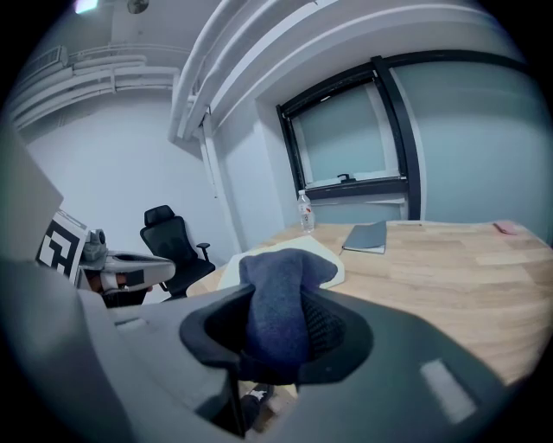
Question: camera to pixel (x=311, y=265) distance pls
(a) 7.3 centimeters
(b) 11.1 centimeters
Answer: (b)

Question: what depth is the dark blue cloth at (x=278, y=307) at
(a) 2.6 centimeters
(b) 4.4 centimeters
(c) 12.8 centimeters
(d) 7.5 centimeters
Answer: (d)

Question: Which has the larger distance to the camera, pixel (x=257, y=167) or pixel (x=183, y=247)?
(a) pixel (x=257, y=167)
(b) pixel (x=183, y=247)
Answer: (b)

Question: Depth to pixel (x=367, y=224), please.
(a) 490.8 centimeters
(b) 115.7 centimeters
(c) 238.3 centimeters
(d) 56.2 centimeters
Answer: (d)

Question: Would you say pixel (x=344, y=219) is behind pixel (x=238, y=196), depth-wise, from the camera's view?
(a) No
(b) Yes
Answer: (a)

